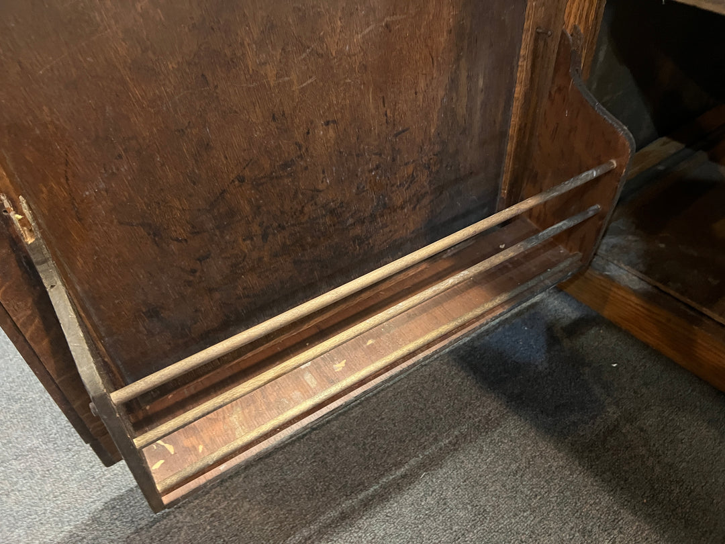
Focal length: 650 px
What is the longest measurement of the round wooden dowel rod at (350, 287) (millimetres)? Answer: Best guess, 410 millimetres.
Determine the physical width of the round wooden dowel rod at (350, 287). In millimetres, please. Answer: About 8 millimetres.
How far back from the lens is the round wooden dowel rod at (350, 287) (millimetres)? Answer: Somewhere near 487 millimetres.
